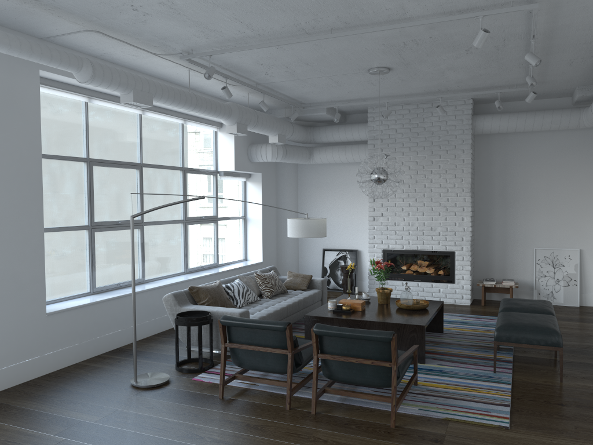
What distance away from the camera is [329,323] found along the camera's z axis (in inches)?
218

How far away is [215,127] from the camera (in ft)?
27.1

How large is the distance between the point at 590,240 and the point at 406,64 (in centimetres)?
434

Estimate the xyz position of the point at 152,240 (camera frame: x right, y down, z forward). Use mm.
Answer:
(-6611, 838, 23593)

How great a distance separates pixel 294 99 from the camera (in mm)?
7949

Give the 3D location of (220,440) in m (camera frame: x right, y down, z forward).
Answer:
(-0.53, 1.51, 3.57)

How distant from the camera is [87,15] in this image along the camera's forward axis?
4298 millimetres

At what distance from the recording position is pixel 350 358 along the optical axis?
3914mm

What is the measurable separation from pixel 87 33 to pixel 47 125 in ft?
54.3

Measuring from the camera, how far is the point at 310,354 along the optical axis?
4620mm

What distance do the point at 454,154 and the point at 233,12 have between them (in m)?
4.90

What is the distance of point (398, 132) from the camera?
841cm

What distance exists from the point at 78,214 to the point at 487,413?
756 inches

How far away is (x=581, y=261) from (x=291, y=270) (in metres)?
4.86

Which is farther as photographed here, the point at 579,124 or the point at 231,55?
the point at 579,124

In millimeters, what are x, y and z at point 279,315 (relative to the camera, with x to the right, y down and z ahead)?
(-193, 1089, 6016)

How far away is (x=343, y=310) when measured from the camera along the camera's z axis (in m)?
5.76

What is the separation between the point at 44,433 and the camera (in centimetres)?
370

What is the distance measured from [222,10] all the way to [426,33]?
1.94 m

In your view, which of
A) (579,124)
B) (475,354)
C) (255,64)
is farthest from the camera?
(579,124)

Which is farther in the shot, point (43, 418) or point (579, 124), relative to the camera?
point (579, 124)

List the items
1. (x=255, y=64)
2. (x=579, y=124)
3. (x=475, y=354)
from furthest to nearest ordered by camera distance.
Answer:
(x=579, y=124) > (x=255, y=64) > (x=475, y=354)

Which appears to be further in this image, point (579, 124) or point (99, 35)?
point (579, 124)
